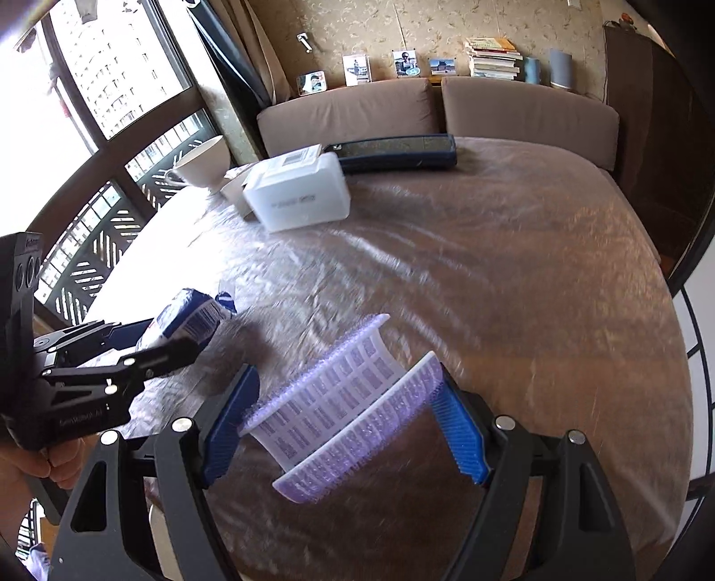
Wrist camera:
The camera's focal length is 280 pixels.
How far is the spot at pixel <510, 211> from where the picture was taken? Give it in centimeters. Roughly 18 centimeters
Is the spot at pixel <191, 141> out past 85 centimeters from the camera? Yes
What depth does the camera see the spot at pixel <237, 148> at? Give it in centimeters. Roughly 136 centimeters
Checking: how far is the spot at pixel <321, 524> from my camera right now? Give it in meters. Roughly 0.10 meters
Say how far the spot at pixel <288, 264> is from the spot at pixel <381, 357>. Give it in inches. Roughly 5 inches
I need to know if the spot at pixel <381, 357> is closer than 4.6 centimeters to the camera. No
